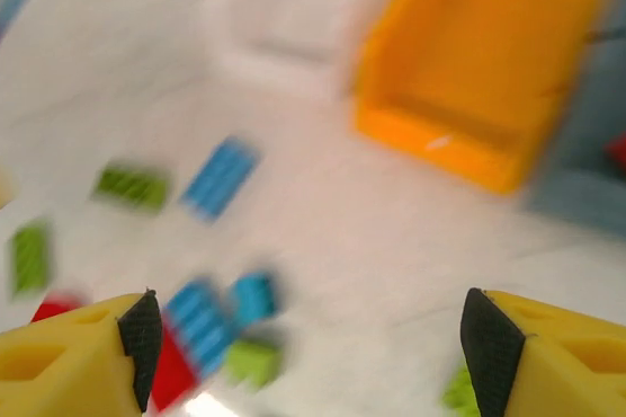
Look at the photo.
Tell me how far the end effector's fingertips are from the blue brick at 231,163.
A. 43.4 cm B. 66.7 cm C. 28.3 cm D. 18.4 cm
C
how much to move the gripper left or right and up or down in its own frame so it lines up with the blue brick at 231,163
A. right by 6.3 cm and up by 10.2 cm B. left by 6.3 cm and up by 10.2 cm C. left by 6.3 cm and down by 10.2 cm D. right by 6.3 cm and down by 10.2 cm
C
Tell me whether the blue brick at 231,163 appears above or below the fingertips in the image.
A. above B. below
A
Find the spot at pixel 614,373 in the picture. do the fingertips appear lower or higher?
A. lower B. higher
B
